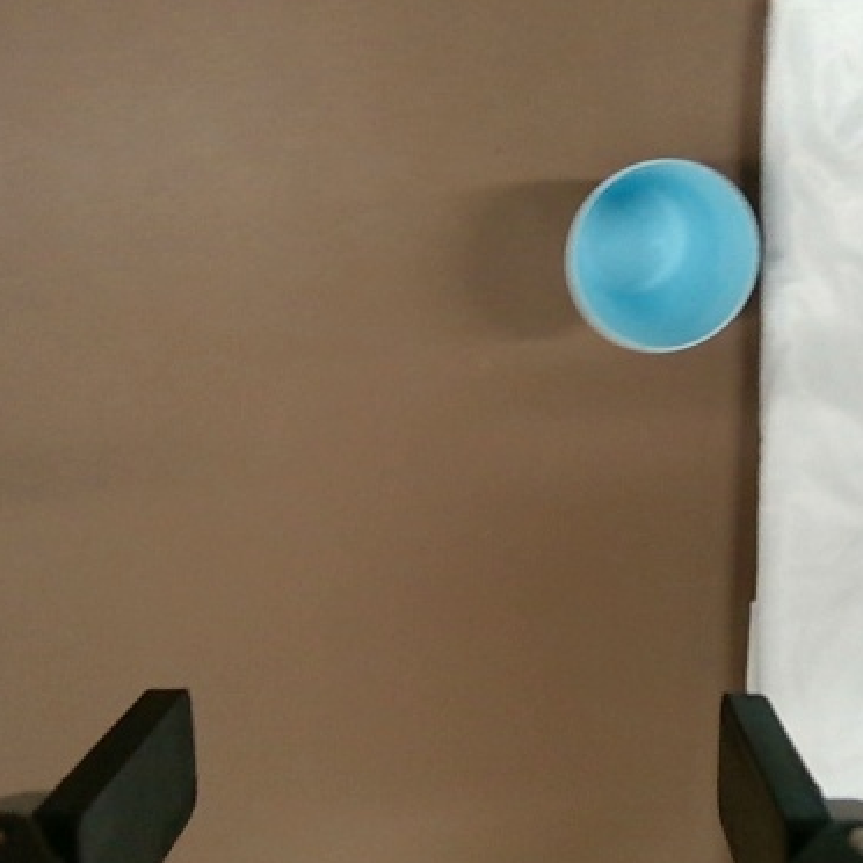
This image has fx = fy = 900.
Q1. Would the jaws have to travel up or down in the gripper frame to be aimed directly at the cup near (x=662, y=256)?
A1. up

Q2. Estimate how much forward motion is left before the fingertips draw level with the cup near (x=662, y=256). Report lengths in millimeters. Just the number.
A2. 284

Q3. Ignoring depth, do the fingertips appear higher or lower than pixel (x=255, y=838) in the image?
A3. higher

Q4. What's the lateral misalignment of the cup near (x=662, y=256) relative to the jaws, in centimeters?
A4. 8.2 to the right

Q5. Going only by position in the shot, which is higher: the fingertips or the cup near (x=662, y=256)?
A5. the cup near (x=662, y=256)

